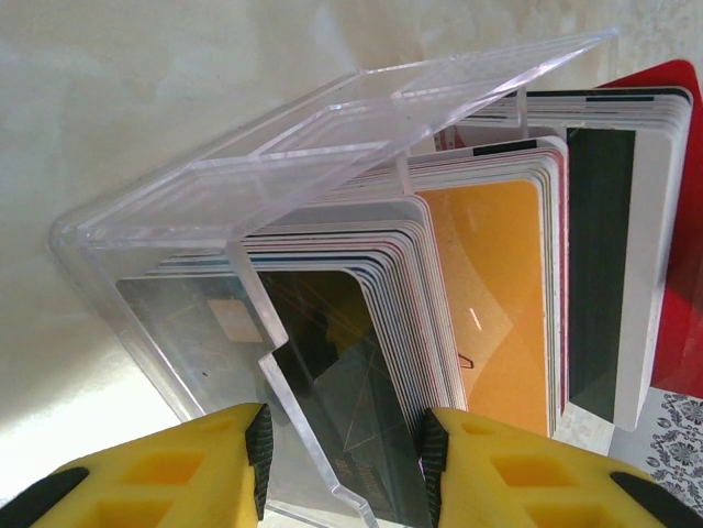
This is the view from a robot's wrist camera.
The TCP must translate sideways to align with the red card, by 8.8 centimeters right.
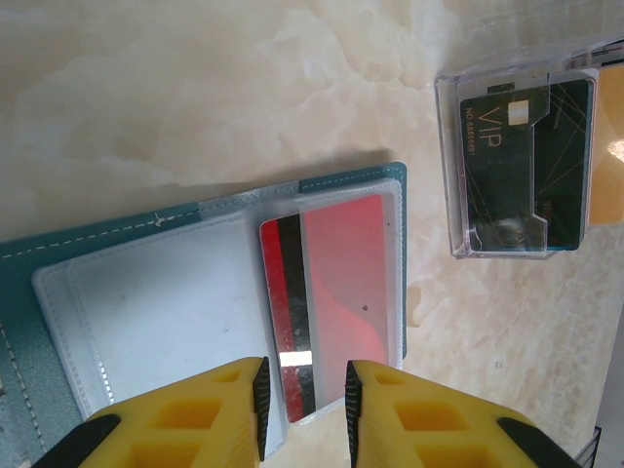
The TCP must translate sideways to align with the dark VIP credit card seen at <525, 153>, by 10.8 centimeters right.
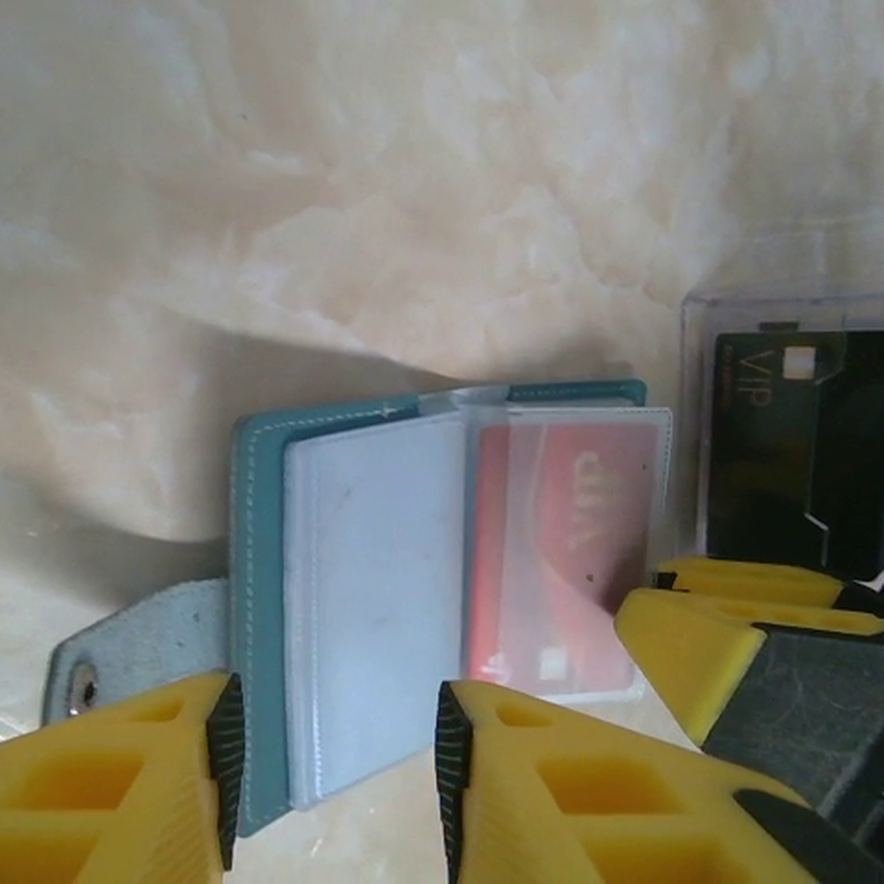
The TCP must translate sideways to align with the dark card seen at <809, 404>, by 16.0 centimeters right.
